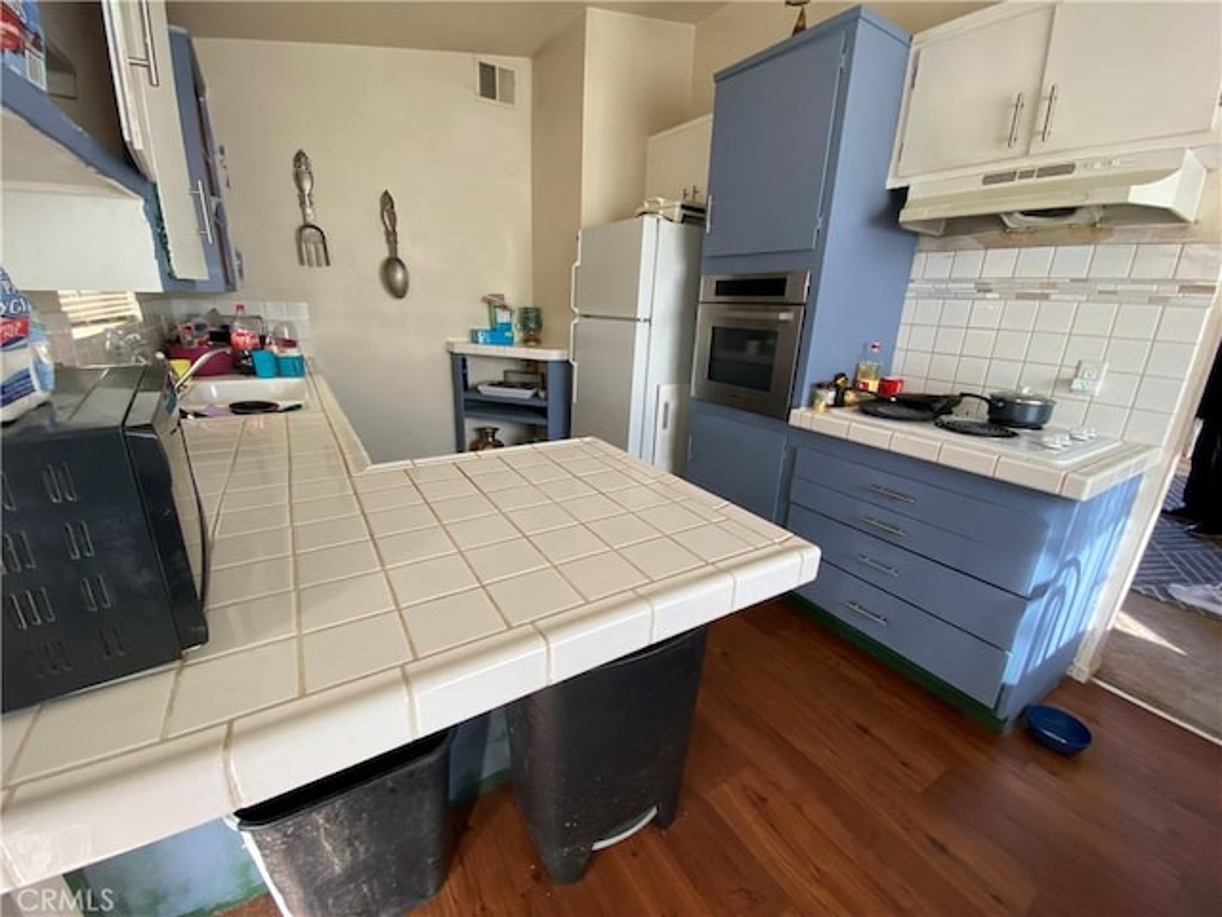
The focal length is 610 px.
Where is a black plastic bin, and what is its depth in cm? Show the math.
Position in the image: (604, 751)
Endpoints: (535, 849), (697, 627)
Size in the image = sqrt((697 - 535)^2 + (849 - 627)^2) = 275 px
Real size: about 59.5 cm
Distance from the camera = focal length * real size / size in the image = 610 * 59.5 / 275 = 132.0 cm
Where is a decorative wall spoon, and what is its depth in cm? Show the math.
Position in the image: (392, 243)
Endpoints: (386, 191), (398, 298)
Size in the image = sqrt((398 - 386)^2 + (298 - 191)^2) = 108 px
Real size: about 56.1 cm
Distance from the camera = focal length * real size / size in the image = 610 * 56.1 / 108 = 316.9 cm
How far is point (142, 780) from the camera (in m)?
0.766
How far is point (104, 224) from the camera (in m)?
1.409
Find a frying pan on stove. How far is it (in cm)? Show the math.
Position in the image: (911, 407)
Endpoints: (858, 407), (961, 400)
Size in the image = sqrt((961 - 858)^2 + (407 - 400)^2) = 103 px
Real size: about 35.0 cm
Distance from the camera = focal length * real size / size in the image = 610 * 35.0 / 103 = 207.3 cm
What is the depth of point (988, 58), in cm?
182.1
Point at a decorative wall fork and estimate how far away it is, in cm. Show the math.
Position in the image: (308, 222)
Endpoints: (298, 149), (316, 266)
Size in the image = sqrt((316 - 298)^2 + (266 - 149)^2) = 118 px
Real size: about 58.5 cm
Distance from the camera = focal length * real size / size in the image = 610 * 58.5 / 118 = 302.4 cm
